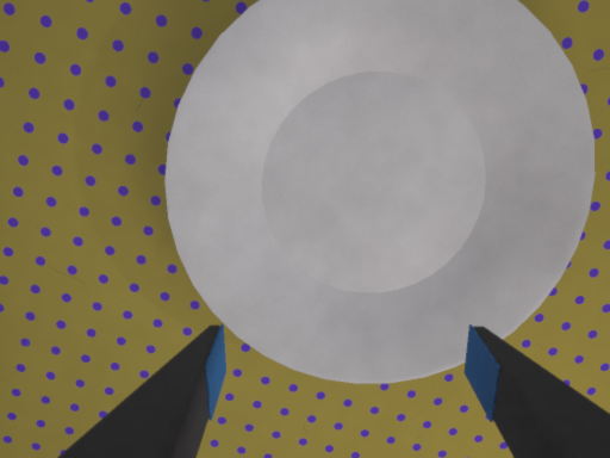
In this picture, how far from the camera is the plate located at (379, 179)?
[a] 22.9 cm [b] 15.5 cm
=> a
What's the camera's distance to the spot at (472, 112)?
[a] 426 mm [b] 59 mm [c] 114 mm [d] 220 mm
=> d
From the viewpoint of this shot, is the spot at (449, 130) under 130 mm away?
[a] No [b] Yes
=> a
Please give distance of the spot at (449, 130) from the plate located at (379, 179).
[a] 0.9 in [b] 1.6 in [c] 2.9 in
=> b
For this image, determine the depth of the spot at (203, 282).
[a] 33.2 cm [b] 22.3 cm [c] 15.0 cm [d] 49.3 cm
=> b
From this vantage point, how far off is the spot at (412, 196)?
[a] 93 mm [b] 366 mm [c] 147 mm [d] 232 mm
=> d
